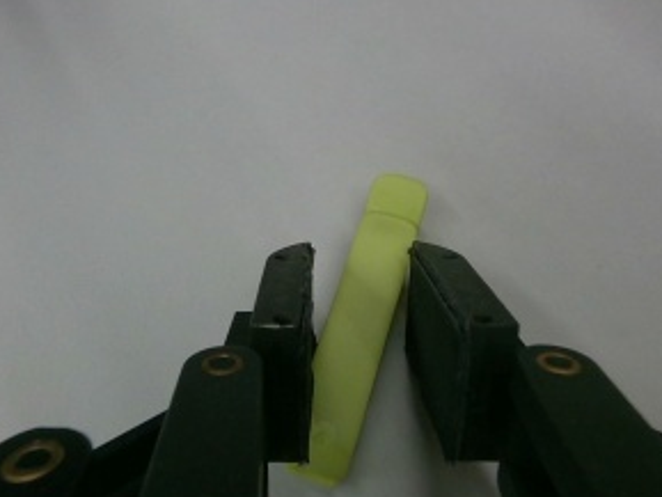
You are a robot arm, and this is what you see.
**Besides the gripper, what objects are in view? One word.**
Clip

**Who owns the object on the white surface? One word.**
Unknown

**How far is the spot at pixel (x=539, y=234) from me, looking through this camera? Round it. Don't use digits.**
Five inches

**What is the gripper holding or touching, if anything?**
Its jaws are around a slim yellow-green plastic piece and seem to be touching it, though a firm grip isn't clear.

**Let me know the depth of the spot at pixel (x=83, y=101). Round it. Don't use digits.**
Six inches

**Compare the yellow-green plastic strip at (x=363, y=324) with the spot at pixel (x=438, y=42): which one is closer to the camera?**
The yellow-green plastic strip at (x=363, y=324)

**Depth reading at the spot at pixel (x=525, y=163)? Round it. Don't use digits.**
Five inches

